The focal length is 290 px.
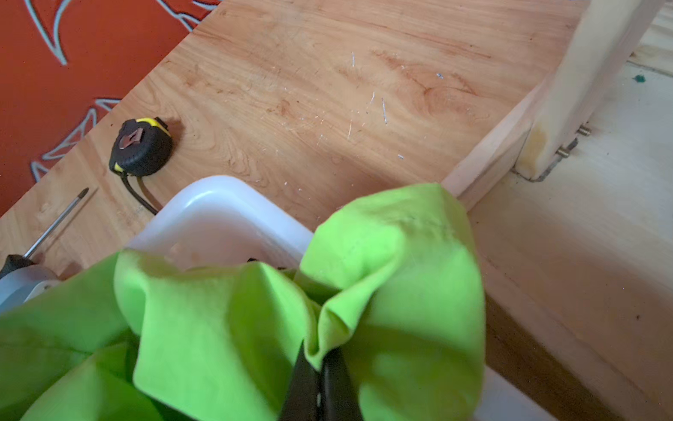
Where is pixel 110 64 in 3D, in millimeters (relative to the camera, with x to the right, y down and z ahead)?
(-382, -229, 449)

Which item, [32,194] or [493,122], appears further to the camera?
[32,194]

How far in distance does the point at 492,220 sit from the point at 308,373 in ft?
0.622

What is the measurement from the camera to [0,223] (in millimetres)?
400

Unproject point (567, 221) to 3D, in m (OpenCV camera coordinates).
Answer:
(0.156, 0.006, 0.205)

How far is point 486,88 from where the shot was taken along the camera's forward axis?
26.6 centimetres

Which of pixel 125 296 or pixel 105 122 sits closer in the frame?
pixel 125 296

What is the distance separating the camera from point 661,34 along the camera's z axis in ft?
0.690

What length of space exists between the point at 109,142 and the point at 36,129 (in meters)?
0.139

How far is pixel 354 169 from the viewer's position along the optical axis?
0.271 meters

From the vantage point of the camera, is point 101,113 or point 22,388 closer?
point 22,388

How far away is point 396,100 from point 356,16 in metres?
0.152

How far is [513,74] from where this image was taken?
10.37 inches

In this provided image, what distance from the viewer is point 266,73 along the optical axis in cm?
36.6

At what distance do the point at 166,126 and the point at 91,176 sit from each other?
0.135 m

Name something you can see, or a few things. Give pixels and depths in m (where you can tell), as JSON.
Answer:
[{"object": "white basket", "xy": [224, 203], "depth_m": 0.173}, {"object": "screwdriver", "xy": [55, 222], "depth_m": 0.360}, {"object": "tape measure", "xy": [140, 145], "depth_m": 0.329}, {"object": "lime green shorts", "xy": [229, 328]}, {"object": "wooden tabletop", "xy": [341, 69], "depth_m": 0.330}]

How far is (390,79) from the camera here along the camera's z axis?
303 mm

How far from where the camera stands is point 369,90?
30.5cm
